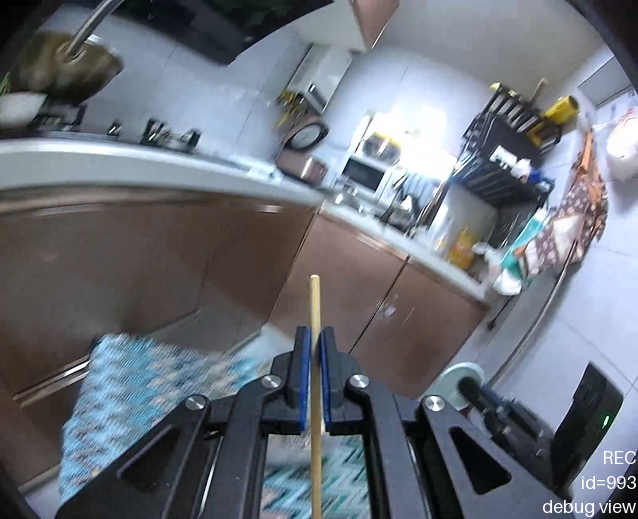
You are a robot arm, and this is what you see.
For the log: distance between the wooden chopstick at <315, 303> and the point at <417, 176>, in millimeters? 1292mm
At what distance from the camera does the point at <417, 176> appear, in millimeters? 1177mm
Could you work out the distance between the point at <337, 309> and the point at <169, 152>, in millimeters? 946mm
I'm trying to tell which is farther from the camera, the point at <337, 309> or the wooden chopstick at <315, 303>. the point at <337, 309>
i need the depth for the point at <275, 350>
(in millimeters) 1234mm
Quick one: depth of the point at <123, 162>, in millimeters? 233mm
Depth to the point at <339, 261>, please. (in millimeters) 1083mm
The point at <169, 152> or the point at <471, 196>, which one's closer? the point at <169, 152>
